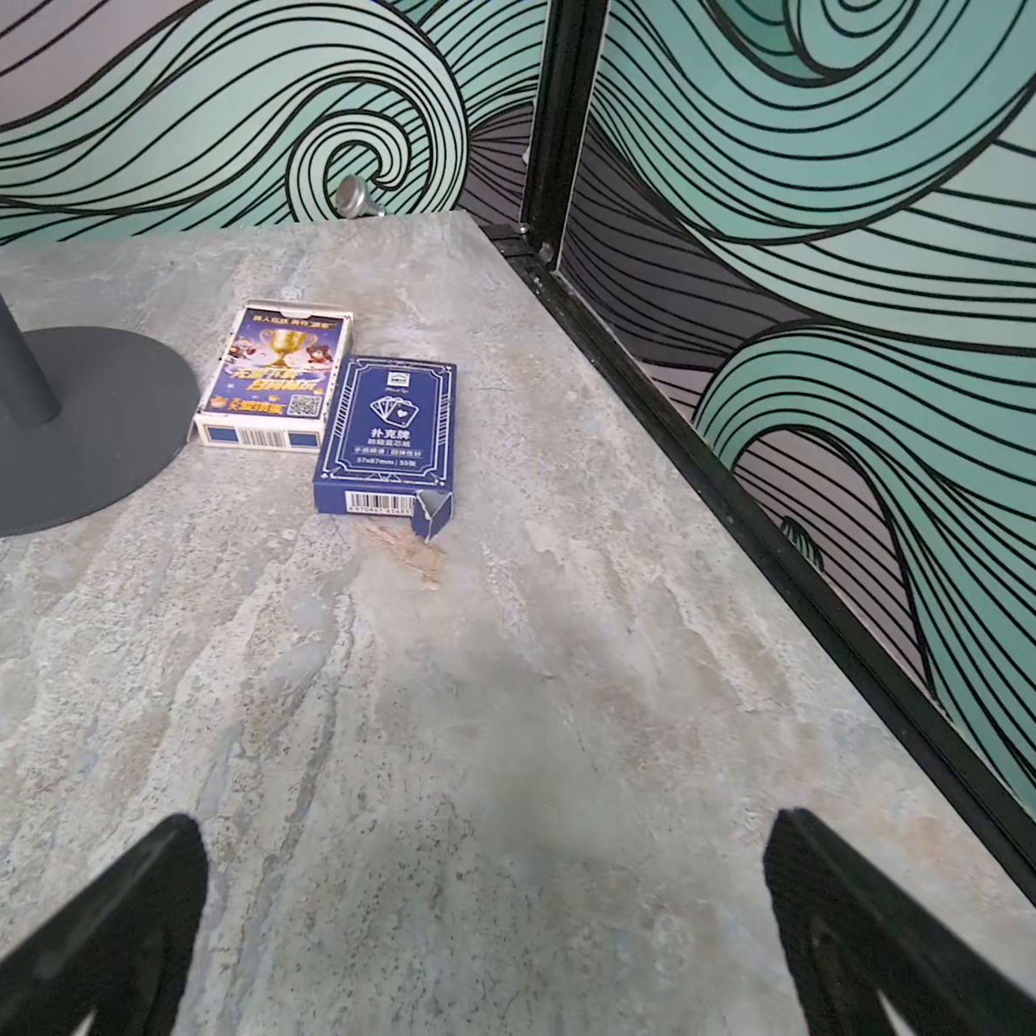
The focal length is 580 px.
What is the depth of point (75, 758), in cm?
18.5
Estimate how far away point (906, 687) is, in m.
0.27
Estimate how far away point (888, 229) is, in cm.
25.3
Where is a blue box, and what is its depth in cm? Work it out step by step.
Pixel: (387, 451)
Edges: (329, 424), (451, 455)
Span in pixels = √((451 − 329)² + (455 − 424)²) = 126 px
True span ≈ 6.1 cm
Depth = focal length × true span ÷ span in pixels = 580 × 6.1 ÷ 126 = 28.1 cm
